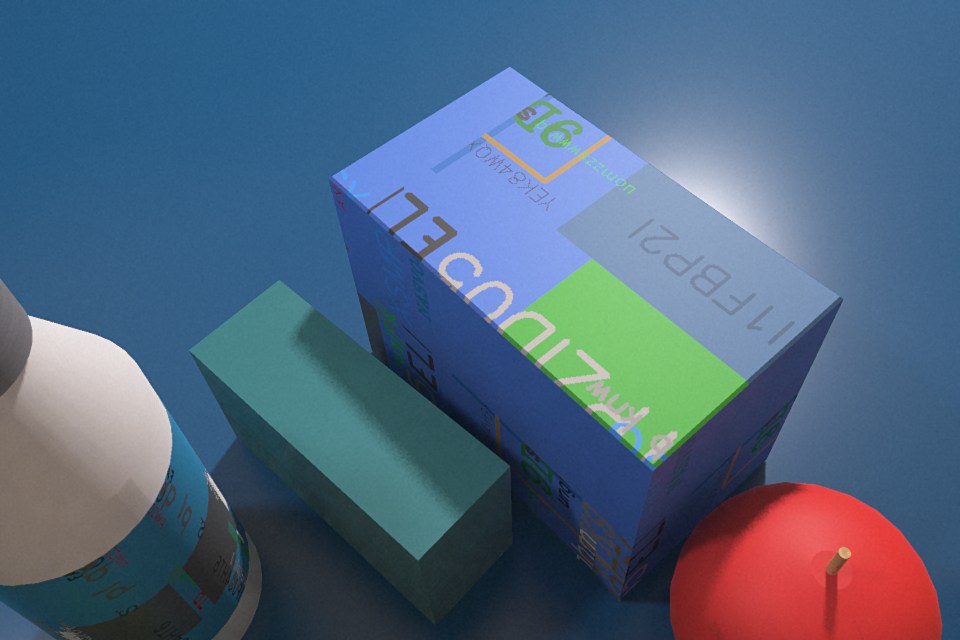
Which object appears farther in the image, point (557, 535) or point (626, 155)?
point (557, 535)

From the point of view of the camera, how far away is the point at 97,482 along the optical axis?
0.171 meters

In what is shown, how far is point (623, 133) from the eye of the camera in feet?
1.186

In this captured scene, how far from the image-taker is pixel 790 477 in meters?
0.273

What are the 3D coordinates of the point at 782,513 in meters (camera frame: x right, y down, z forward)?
(0.070, 0.045, 0.210)

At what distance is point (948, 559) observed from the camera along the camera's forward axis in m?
0.256

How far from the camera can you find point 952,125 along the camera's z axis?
1.169ft

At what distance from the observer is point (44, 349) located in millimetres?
166

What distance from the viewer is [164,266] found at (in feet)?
1.087

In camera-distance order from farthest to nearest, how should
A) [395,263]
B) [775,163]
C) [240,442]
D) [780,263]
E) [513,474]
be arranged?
[775,163], [240,442], [513,474], [395,263], [780,263]

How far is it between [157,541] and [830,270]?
238 mm

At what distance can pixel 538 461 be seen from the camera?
238 mm

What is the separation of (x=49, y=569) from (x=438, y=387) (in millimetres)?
122

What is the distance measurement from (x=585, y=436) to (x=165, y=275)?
0.629ft

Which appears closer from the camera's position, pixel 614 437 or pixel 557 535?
pixel 614 437

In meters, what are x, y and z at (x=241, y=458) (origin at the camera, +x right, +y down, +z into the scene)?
(-0.075, 0.044, 0.284)

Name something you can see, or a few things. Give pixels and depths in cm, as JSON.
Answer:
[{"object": "block", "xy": [361, 448], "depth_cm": 22.8}]

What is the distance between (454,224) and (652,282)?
5.1 cm
